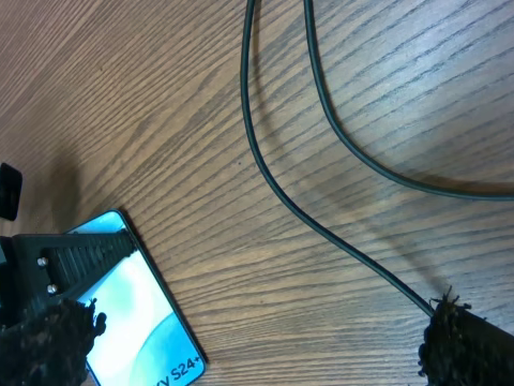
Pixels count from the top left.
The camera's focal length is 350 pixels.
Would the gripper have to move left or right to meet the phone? Left.
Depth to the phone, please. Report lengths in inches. Around 12.0 inches.
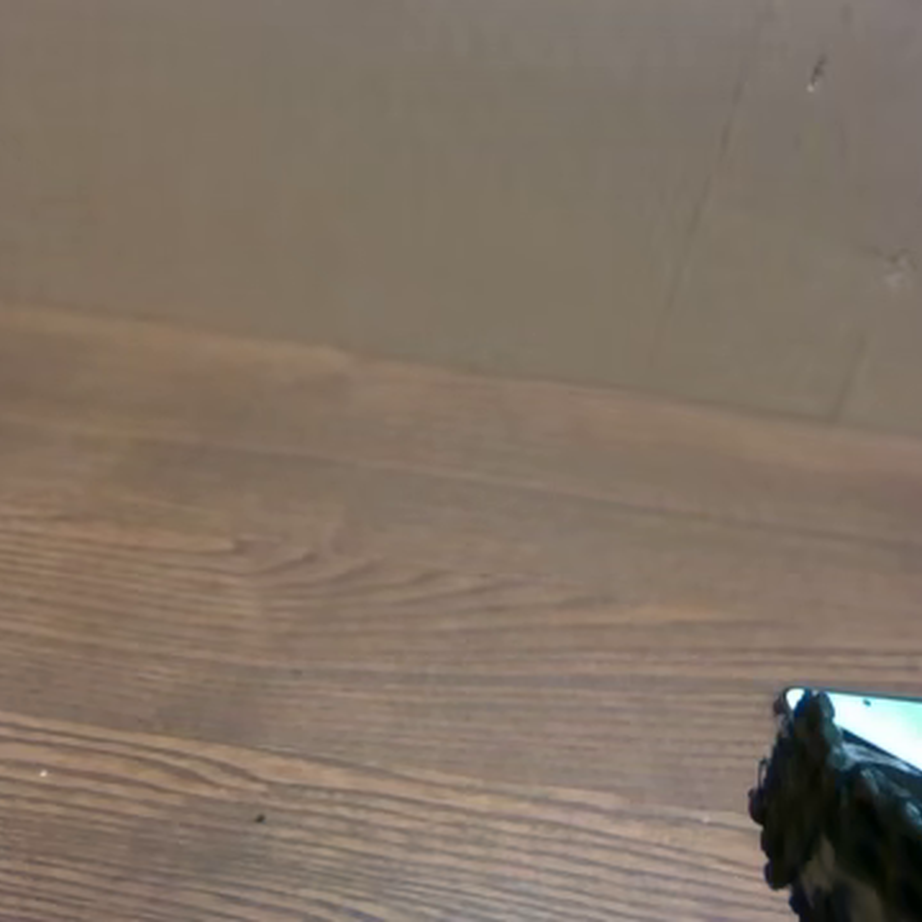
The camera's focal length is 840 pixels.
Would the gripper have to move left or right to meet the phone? Right.
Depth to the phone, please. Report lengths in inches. Around 13.3 inches.
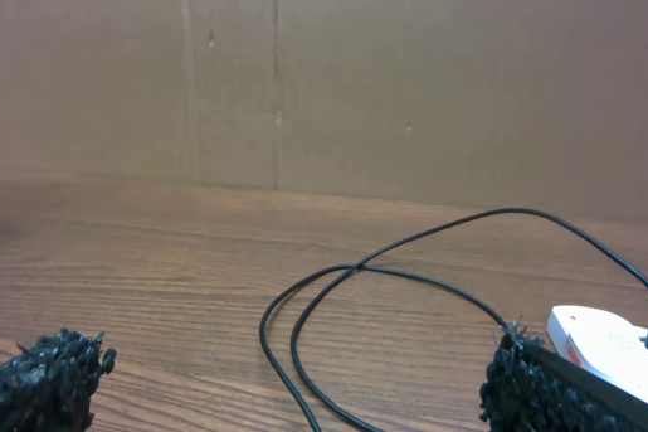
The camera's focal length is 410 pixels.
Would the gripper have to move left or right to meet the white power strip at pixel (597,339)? Right.
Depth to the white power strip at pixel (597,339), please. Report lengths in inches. Around 11.3 inches.
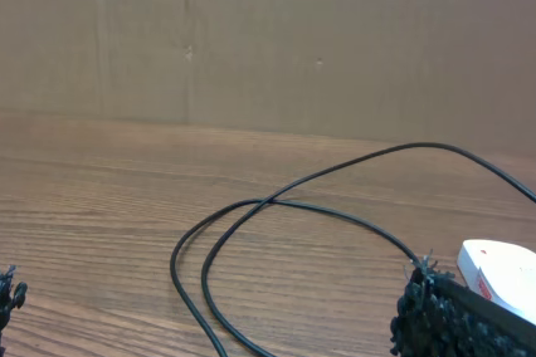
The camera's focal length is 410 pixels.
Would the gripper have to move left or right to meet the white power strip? Right.
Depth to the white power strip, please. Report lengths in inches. Around 11.3 inches.
